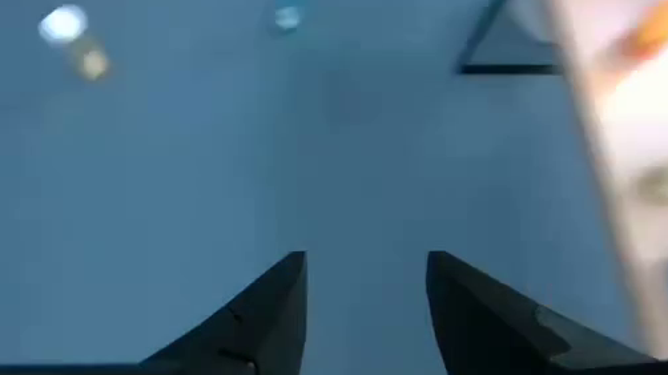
The spot at pixel (300, 335) is at a depth of 4 inches.
Relative to the camera, the spot at pixel (481, 192) sits at a depth of 15 inches.
The distance between the camera and the spot at pixel (654, 27) comes out to 10 inches.
The scene depth at the spot at pixel (302, 278) is 4 inches.
